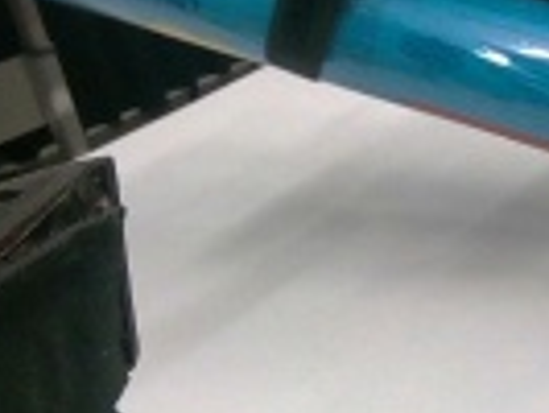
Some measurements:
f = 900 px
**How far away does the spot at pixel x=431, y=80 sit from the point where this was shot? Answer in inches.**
13.7 inches

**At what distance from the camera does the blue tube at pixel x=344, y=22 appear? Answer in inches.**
14.0 inches

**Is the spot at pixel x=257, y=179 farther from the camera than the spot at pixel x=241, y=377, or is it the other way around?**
The spot at pixel x=257, y=179

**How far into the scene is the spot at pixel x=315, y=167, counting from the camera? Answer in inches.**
21.5 inches

